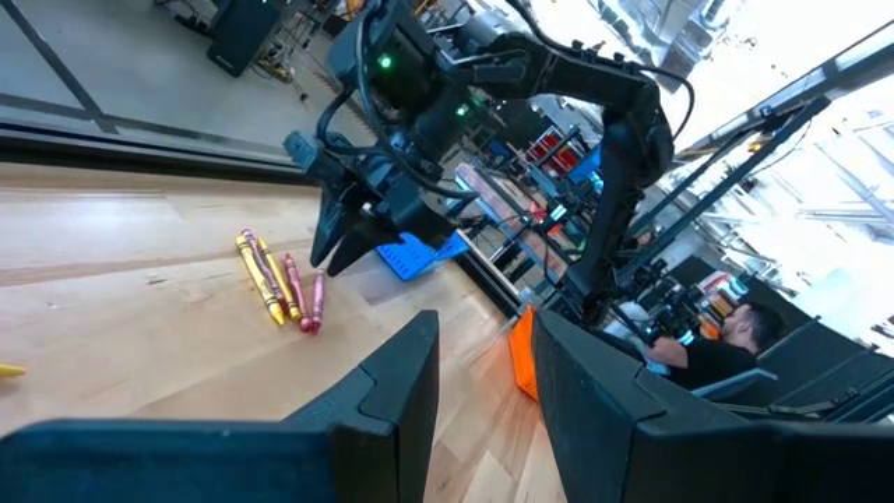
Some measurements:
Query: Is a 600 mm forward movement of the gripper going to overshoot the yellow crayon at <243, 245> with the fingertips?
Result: yes
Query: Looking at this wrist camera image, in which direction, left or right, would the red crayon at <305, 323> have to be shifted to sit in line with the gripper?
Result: right
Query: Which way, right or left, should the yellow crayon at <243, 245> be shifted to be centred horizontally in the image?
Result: right
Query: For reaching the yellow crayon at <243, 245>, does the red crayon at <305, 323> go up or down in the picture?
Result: up
